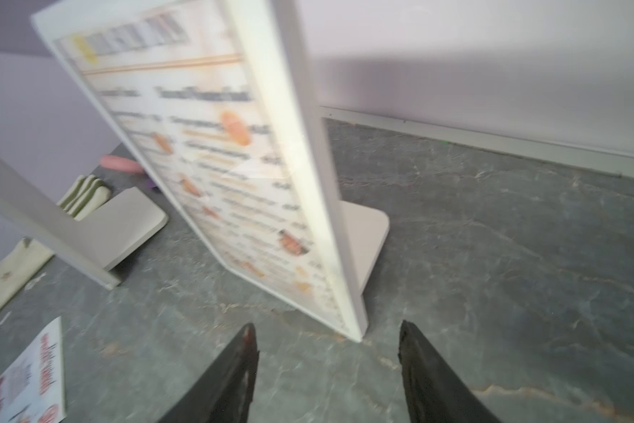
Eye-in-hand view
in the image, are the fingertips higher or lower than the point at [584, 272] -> lower
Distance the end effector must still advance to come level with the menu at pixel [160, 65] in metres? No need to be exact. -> 0.05 m
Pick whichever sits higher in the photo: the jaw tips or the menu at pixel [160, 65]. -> the menu at pixel [160, 65]
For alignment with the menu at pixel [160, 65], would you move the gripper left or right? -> left
